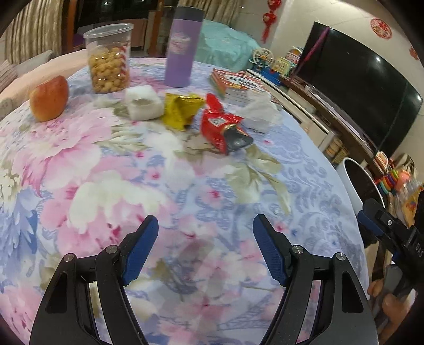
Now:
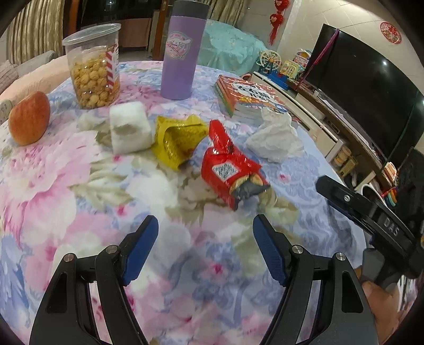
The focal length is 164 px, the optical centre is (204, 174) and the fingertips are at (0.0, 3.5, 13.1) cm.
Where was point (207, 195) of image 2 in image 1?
[205, 146]
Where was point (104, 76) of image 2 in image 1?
[119, 65]
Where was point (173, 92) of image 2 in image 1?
[175, 81]
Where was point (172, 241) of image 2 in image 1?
[179, 173]
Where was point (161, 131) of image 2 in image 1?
[169, 102]
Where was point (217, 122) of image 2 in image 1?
[211, 95]
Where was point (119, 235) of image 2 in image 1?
[137, 171]
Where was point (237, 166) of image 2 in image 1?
[227, 119]
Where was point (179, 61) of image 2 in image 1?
[180, 55]
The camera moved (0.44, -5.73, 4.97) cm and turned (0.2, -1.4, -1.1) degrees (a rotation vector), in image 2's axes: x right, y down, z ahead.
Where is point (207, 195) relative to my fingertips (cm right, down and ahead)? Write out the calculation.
Same point in image 1: (205, 146)
Lens distortion: small
With the camera's turn undone = (205, 146) rotated by (-0.2, 1.4, 1.1) degrees = (210, 147)
Shift in y = 147 - 195 = -48 px
Pixels from centre = 147 - 174 = -27 px
Depth = (focal length * move down - pixels from centre * move ahead) / shift = (164 * (-5.73) - (-27) * 4.97) / (-48) = (-939.72 - (-134.19)) / (-48) = -805.53 / (-48) = 16.8 cm
Right of the camera = (x - centre x) * depth / focal length = (207 - 204) * 16.8 / 164 = 0.3 cm
Down from the camera = (y - centre y) * depth / focal length = (195 - 174) * 16.8 / 164 = 2.2 cm
From the fingertips = (right, down, depth) - fingertips = (0.3, 2.2, 16.8) - (0.0, 3.5, 13.1) = (0.3, -1.3, 3.7) cm
Would the fingertips close on that exact spot? no
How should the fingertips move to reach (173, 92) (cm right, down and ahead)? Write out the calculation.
Same point in image 1: (175, 81)
Lens distortion: too large to triangulate
Depth ~ 27.8 cm
Right of the camera ~ -5.8 cm
Down from the camera ~ -15.4 cm
From the fingertips = (right, down, depth) - fingertips = (-5.8, -15.4, 27.8) - (0.0, 3.5, 13.1) = (-5.8, -18.9, 14.7) cm
Would the fingertips close on that exact spot? no
